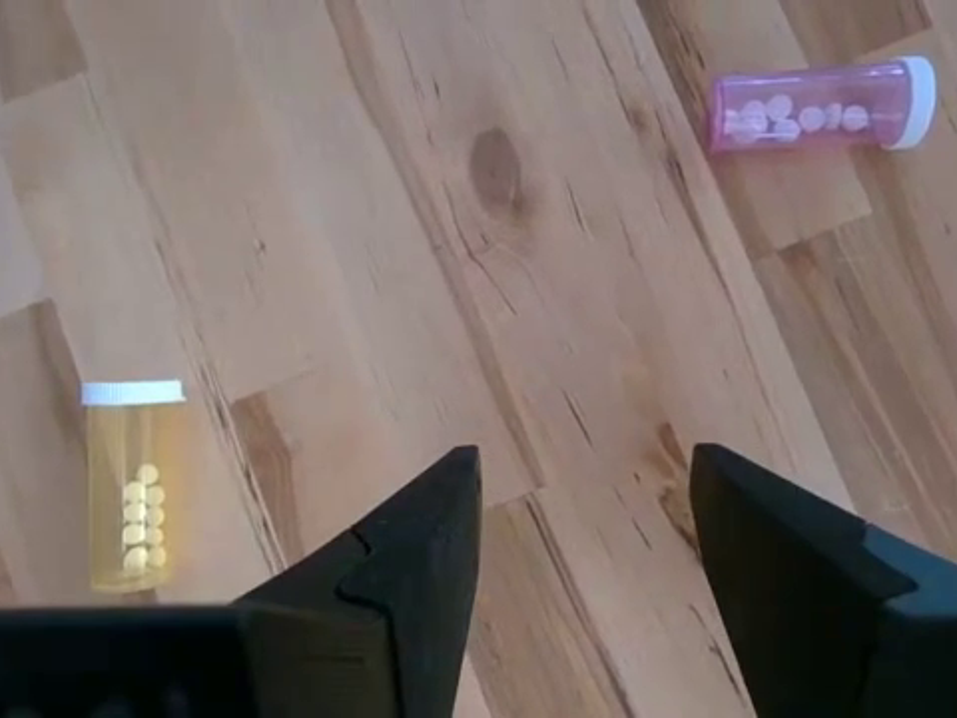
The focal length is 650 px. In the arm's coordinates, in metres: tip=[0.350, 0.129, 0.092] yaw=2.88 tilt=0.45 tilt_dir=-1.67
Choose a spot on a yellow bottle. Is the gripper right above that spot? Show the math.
Yellow bottle: at (136, 489)
Spot straight below the gripper: (592, 441)
Offset right in the image ≈ -0.146 m
Offset up in the image ≈ -0.016 m
Image right, in the arm's axes = (cos(yaw), sin(yaw)) = (cos(2.88), sin(2.88)) = (-0.966, 0.259)
Image up, in the arm's axes = (-sin(yaw), cos(yaw)) = (-0.259, -0.966)
Move = offset right × image right + offset up × image up = -0.146 × (-0.966, 0.259) + (-0.016) × (-0.259, -0.966) = (0.145, -0.022) m
Target = tip + move = (0.350, 0.129) + (0.145, -0.022) = (0.495, 0.107) m
Distance to move = √(0.145² + (-0.022)²) = 0.147 m
Lined up (within 0.02 m)? 0.147 ≥ 0.02, so no
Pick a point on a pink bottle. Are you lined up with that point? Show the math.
Pink bottle: at (822, 104)
Spot straight below the gripper: (592, 441)
Offset right in the image ≈ 0.075 m
Offset up in the image ≈ 0.108 m
Image right, in the arm's axes = (cos(yaw), sin(yaw)) = (cos(2.88), sin(2.88)) = (-0.966, 0.259)
Image up, in the arm's axes = (-sin(yaw), cos(yaw)) = (-0.259, -0.966)
Move = offset right × image right + offset up × image up = 0.075 × (-0.966, 0.259) + 0.108 × (-0.259, -0.966) = (-0.100, -0.085) m
Target = tip + move = (0.350, 0.129) + (-0.100, -0.085) = (0.250, 0.044) m
Distance to move = √((-0.100)² + (-0.085)²) = 0.131 m
Lined up (within 0.02 m)? 0.131 ≥ 0.02, so no
